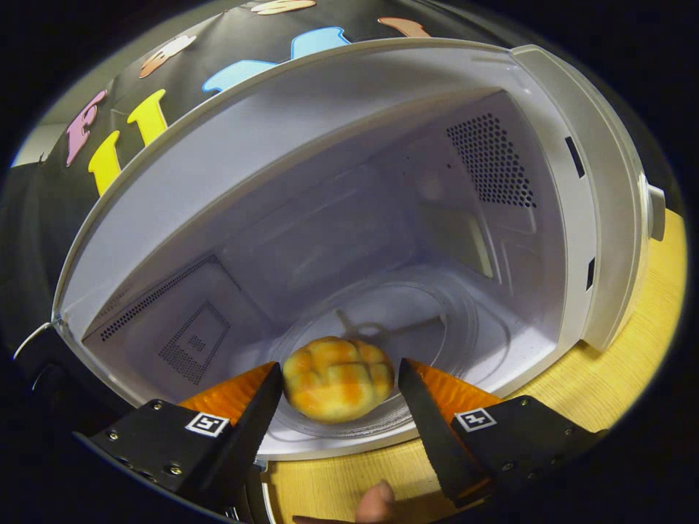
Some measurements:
The surface at (518, 290) lies at roughly 146 millimeters from the camera.
Between the surface at (217, 391) and the surface at (317, 217), the one more in the foreground is the surface at (217, 391).
Of the surface at (311, 272) and the surface at (452, 330), the one with the larger depth is the surface at (311, 272).
Relative to the surface at (507, 170), the surface at (303, 339) is further back by 158 millimeters.
The actual distance between the surface at (507, 170) and the surface at (303, 339) is close to 266 millimeters.
The vector from the surface at (217, 391) to the surface at (311, 272) has a length of 240 millimeters.
